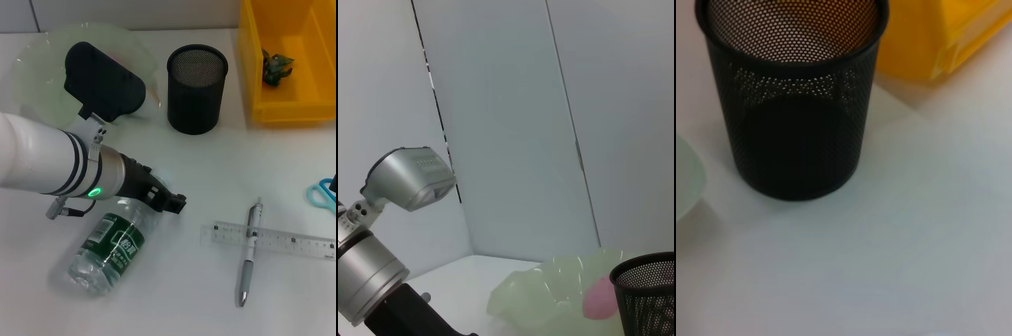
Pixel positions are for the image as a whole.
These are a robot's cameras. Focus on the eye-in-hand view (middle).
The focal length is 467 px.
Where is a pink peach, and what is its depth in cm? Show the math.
Location: (597, 301)
Endpoints: (594, 284), (603, 319)
Apparent span = √((603 - 594)² + (319 - 284)²) = 36 px
Actual span ≈ 4.0 cm
Distance = focal length · actual span / apparent span = 467 · 4.0 / 36 = 51.9 cm
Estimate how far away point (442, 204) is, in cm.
101.3
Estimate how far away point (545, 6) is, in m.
0.72
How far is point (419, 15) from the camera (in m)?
1.00
